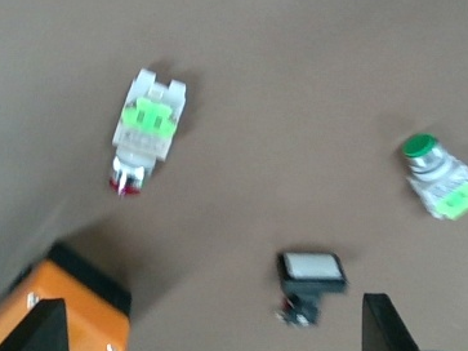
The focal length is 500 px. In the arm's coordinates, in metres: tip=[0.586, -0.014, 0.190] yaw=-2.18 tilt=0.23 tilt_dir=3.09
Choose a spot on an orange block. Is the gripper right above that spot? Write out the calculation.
Orange block: pixel (93, 327)
Going straight down, the gripper lands at: (200, 127)
Error right in the image ≈ -0.076 m
Error up in the image ≈ -0.111 m
Image right, in the arm's axes = (cos(yaw), sin(yaw)) = (cos(-2.18), sin(-2.18)) = (-0.572, -0.820)
Image up, in the arm's axes = (-sin(yaw), cos(yaw)) = (0.820, -0.572)
Move = error right * image right + error up * image up = -0.076 * (-0.572, -0.820) + (-0.111) * (0.820, -0.572) = (-0.048, 0.126) m
Target = tip + move = (0.586, -0.014) + (-0.048, 0.126) = (0.538, 0.112) m
Length of the move = sqrt((-0.048)^2 + 0.126^2) = 0.135 m
Lined up (within 0.02 m)? 0.135 >= 0.02, so no
